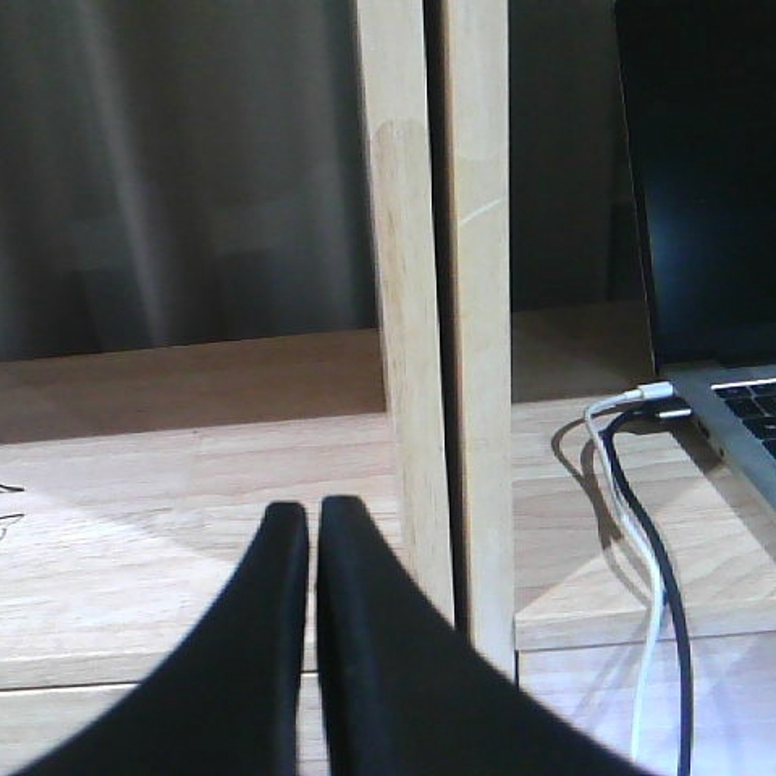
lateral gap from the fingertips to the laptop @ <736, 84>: right by 9.6 inches
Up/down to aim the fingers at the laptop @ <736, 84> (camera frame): up
